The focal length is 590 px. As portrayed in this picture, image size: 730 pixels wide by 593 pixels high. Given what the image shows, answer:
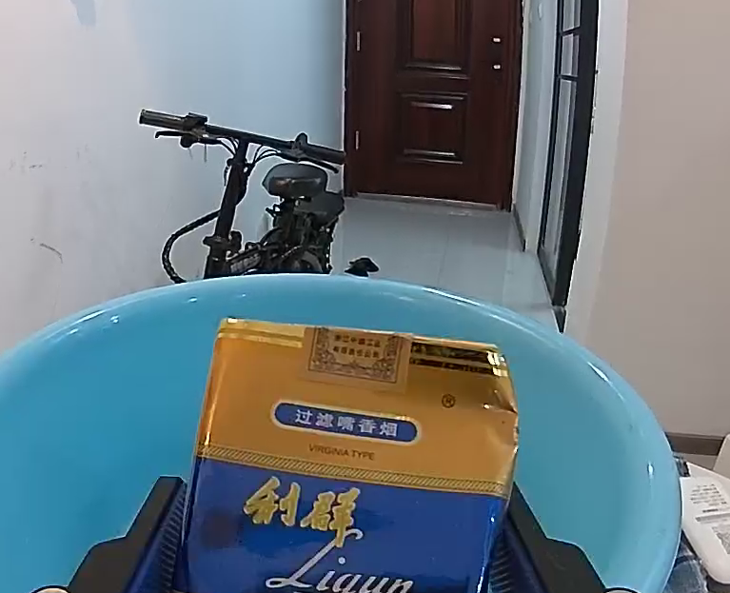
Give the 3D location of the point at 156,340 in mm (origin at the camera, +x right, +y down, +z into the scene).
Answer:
(-117, 24, 315)

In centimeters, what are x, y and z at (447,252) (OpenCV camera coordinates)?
(44.1, -23.5, 309.2)

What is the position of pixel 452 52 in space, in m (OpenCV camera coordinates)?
(0.582, -1.597, 3.567)

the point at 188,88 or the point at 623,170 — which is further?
the point at 188,88

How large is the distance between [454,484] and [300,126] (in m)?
3.012

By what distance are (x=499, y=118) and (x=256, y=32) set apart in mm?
1980

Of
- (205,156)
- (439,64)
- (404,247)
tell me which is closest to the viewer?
(205,156)

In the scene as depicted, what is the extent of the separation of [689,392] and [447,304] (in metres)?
1.398

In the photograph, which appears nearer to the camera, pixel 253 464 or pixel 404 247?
pixel 253 464

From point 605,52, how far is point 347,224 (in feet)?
7.554

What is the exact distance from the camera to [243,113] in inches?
85.80

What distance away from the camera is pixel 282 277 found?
1.160 ft

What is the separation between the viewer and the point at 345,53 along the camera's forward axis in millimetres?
3686

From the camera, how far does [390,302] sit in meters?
0.342

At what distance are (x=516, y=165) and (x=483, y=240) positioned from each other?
2.505 feet

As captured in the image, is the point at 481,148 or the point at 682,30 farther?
the point at 481,148

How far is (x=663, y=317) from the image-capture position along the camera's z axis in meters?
1.361

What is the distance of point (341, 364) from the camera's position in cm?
10.3

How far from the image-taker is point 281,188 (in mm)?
1650

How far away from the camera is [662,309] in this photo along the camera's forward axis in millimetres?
1355

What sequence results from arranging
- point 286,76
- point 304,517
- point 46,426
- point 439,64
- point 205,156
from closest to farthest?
point 304,517 < point 46,426 < point 205,156 < point 286,76 < point 439,64

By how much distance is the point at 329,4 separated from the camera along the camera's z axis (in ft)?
10.444

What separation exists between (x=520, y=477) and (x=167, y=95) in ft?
5.390
